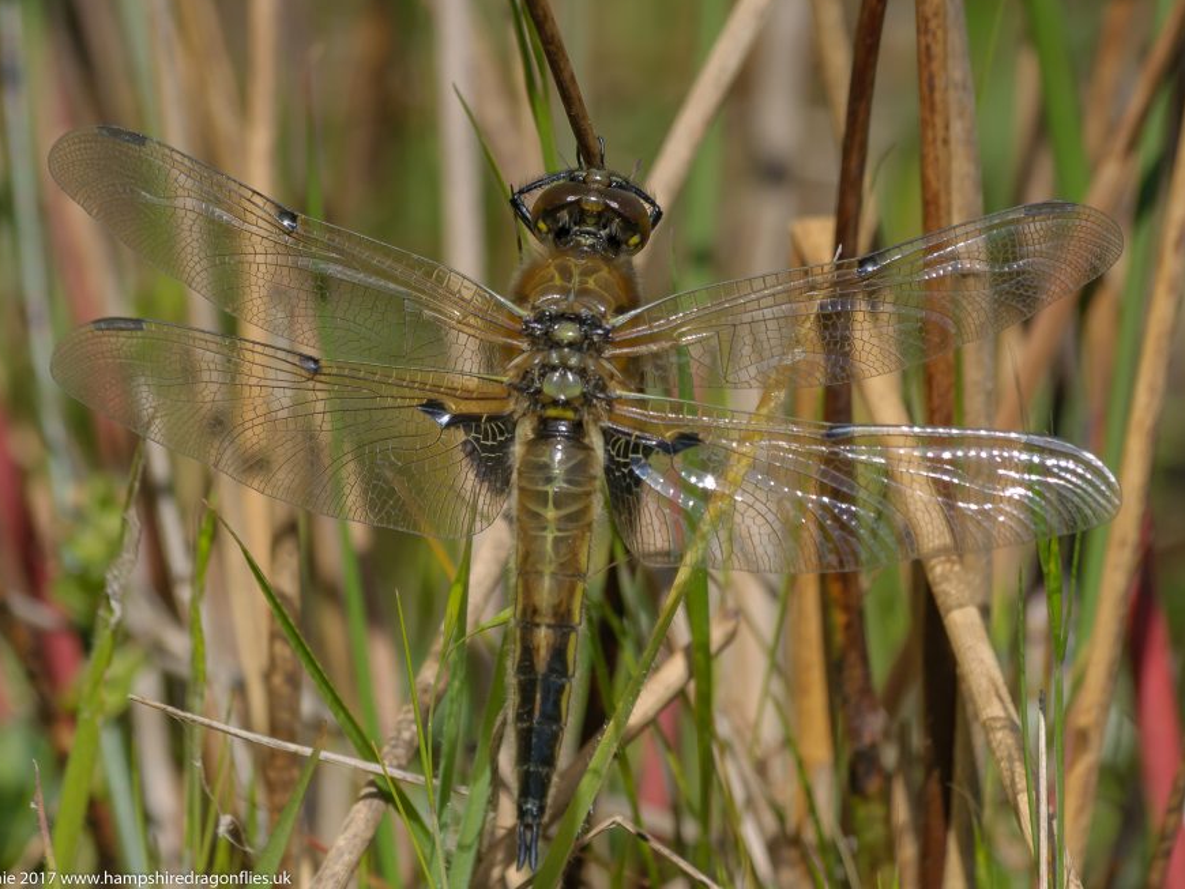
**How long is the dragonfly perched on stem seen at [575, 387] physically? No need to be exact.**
Maybe 72 mm.

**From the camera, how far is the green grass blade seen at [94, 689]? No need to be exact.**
That's 121 mm.

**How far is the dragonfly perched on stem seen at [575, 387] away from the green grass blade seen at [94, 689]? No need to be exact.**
38 mm

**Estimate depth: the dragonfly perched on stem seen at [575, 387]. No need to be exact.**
It's about 133 mm away.

